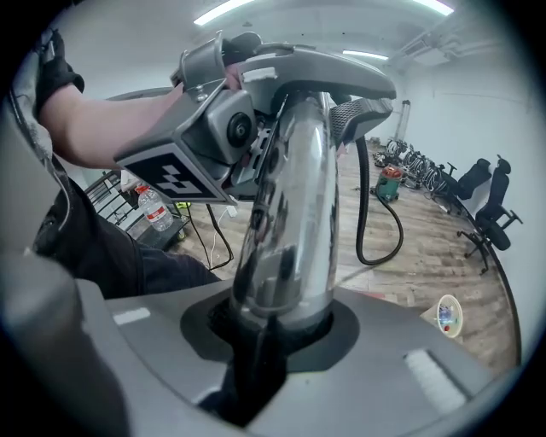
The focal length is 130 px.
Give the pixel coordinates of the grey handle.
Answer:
(316,72)

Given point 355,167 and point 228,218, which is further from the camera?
point 355,167

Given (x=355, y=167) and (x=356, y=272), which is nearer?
(x=356, y=272)

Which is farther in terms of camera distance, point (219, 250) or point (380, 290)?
point (219, 250)

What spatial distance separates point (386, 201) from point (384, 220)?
0.410 metres

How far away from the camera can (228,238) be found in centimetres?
123.5

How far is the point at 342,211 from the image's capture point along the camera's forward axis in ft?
4.464

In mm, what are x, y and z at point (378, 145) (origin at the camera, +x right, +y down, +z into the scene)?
(3785, -2480, 3518)

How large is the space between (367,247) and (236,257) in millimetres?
1148

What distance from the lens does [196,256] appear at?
1.099 metres

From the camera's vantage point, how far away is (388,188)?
1.300 meters

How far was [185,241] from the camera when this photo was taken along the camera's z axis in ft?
4.064

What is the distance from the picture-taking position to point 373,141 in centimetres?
354.4

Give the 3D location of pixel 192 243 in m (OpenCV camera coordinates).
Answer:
(-0.831, 0.299, 1.218)

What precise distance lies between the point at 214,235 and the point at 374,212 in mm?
1806

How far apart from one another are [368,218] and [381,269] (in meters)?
0.599

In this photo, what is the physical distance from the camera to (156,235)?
3.614 ft

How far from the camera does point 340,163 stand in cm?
246.8
